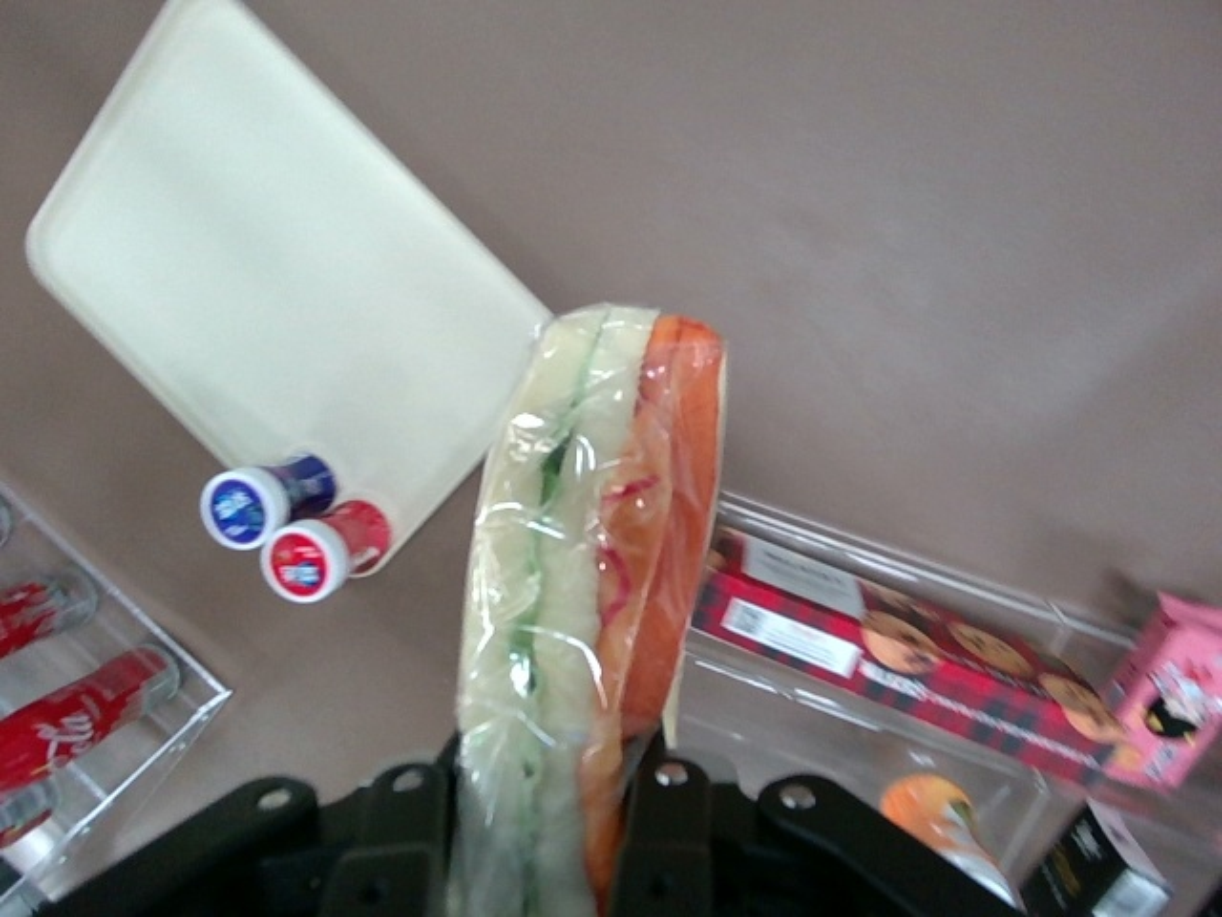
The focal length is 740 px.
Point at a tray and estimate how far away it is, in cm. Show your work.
Pixel: (268, 268)
Edges: (106, 108), (469, 471)
Apparent size = sqrt((469 - 106)^2 + (471 - 108)^2) = 513 px
Real size: about 38.7 cm
Depth = focal length * real size / apparent size = 740 * 38.7 / 513 = 55.8 cm
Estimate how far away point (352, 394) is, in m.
0.554
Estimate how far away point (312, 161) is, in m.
0.526
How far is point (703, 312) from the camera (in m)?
0.499
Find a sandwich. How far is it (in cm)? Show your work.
Pixel: (583, 591)
Edges: (464, 599), (686, 634)
Apparent size = sqrt((686 - 464)^2 + (634 - 599)^2) = 225 px
Real size: about 4.4 cm
Depth = focal length * real size / apparent size = 740 * 4.4 / 225 = 14.5 cm
